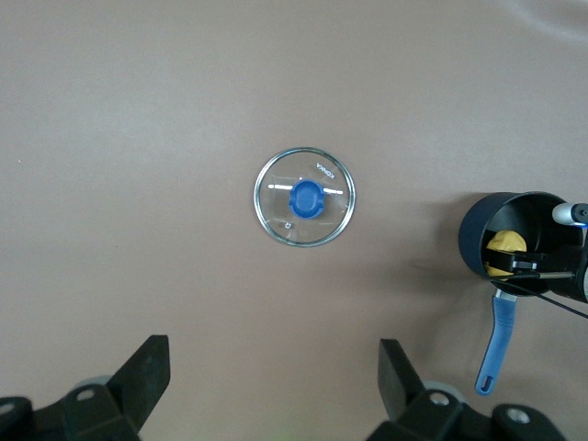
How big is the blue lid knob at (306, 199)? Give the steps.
Physical size ≈ 6.0 cm
Opposite edges: (306, 180), (306, 218)
Size in pixels = 218 - 180 = 38 px
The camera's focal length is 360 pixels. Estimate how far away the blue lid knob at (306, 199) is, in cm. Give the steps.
Distance from the camera = focal length * physical size / size in pixels = 360 * 6.0 / 38 = 56.8 cm
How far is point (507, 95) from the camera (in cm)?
60.9
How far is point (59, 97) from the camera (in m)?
0.58
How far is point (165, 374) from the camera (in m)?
0.15
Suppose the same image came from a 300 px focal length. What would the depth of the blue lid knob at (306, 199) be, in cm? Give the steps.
Distance from the camera = focal length * physical size / size in pixels = 300 * 6.0 / 38 = 47.4 cm
